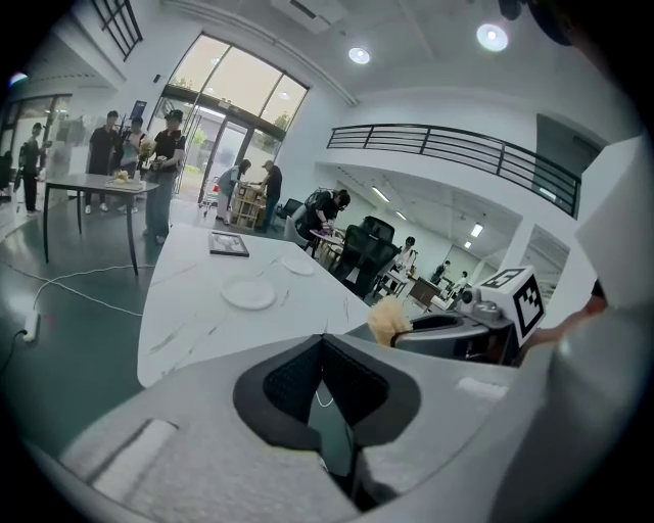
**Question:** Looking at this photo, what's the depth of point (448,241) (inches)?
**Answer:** 185.4

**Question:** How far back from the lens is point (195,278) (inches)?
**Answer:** 13.7

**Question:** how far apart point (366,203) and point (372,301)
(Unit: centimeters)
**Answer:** 413.3

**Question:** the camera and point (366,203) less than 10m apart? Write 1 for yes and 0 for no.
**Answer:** 1

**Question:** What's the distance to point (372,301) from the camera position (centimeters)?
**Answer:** 253.9

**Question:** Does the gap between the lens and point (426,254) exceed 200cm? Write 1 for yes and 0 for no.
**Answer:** 1

